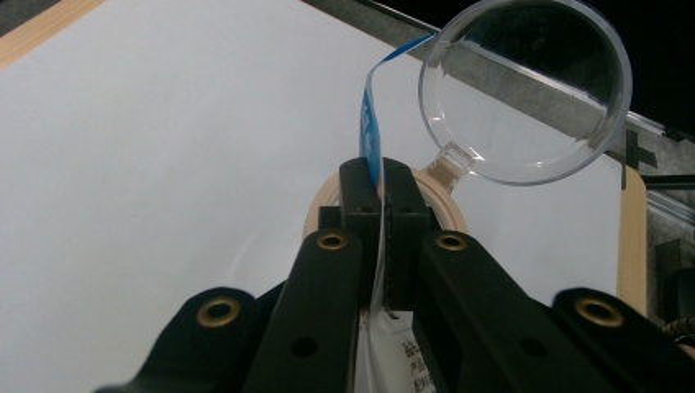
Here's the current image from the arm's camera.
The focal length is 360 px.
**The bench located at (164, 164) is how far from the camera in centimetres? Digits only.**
25.9

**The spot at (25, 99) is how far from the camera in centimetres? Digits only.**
26.0

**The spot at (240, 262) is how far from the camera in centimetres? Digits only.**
23.8

